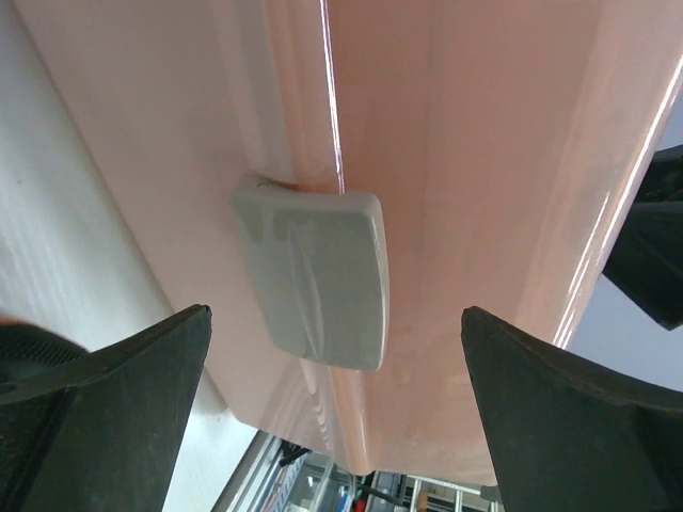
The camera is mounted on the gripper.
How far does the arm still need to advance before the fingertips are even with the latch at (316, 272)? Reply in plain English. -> The remaining forward travel before the fingers are even with the latch at (316, 272) is 0.6 inches.
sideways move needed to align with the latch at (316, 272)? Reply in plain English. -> Taken left-right from the claw, the latch at (316, 272) is located 0.3 inches left.
